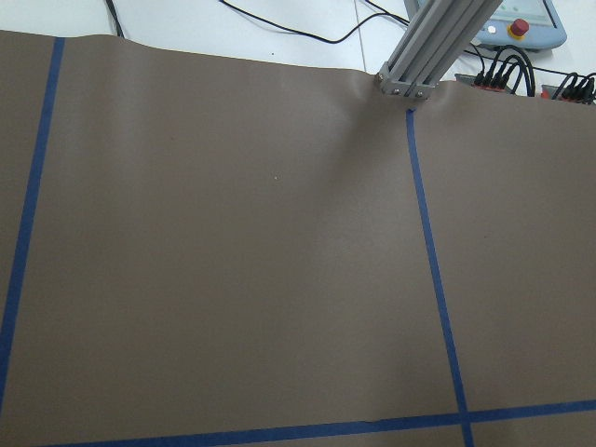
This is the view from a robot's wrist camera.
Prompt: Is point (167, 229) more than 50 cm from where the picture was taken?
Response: Nope.

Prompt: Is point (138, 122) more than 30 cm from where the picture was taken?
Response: Yep.

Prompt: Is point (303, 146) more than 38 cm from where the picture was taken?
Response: Yep.

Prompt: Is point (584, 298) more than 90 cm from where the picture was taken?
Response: Nope.

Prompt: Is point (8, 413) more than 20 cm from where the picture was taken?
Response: Yep.

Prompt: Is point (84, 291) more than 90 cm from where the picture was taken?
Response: Nope.

